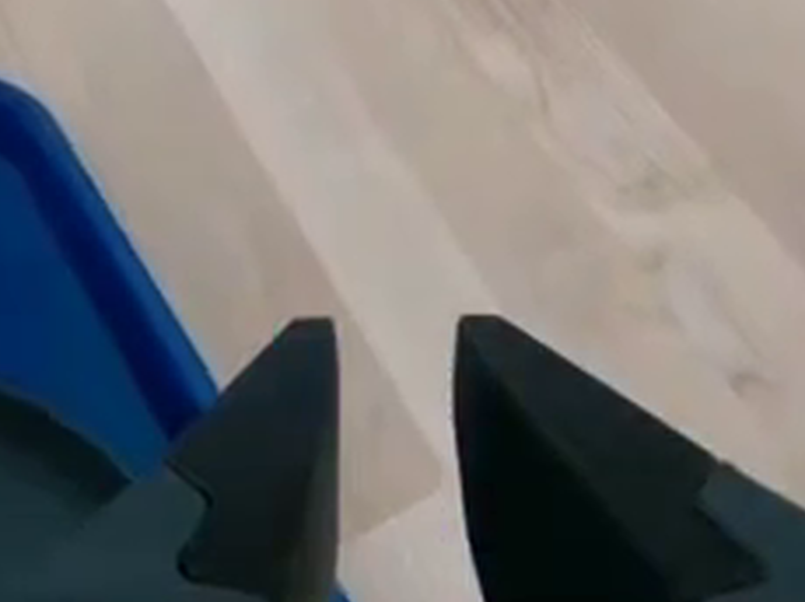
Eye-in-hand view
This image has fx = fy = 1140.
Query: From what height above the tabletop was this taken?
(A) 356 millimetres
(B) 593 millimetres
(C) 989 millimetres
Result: A
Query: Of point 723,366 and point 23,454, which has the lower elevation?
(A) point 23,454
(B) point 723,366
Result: B
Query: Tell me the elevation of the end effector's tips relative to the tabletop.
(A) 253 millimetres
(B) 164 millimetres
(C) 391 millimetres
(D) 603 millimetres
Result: A
